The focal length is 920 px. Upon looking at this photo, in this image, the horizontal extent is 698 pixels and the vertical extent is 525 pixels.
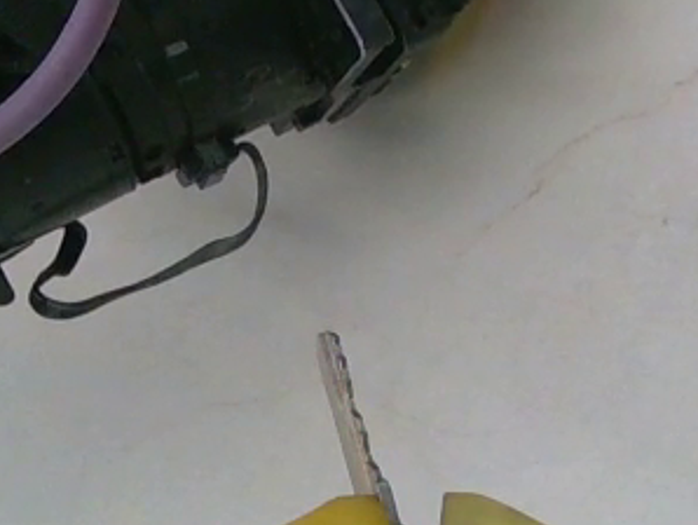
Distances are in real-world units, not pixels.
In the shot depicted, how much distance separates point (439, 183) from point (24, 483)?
0.674 ft

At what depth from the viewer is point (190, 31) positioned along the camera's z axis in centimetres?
23.3

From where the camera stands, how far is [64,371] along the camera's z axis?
1.267 feet

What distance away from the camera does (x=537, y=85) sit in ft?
0.961

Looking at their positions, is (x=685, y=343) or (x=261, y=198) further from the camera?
(x=261, y=198)

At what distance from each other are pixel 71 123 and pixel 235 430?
130 millimetres

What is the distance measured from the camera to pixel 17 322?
42.2 centimetres

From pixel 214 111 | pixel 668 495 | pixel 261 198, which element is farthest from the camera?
pixel 261 198

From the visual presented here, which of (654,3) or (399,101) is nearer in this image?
(654,3)

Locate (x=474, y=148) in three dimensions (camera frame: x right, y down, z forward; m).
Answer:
(0.041, -0.037, 0.298)

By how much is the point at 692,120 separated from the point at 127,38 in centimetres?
15.5

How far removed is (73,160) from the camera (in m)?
0.229

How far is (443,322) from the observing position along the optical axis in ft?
0.916

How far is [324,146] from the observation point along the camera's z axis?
0.344m

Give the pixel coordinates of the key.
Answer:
(350, 413)

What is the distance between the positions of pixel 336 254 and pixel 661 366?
12.4cm

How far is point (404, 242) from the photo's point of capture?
0.301 m

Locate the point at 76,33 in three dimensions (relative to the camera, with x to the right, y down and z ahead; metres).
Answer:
(-0.055, -0.046, 0.187)
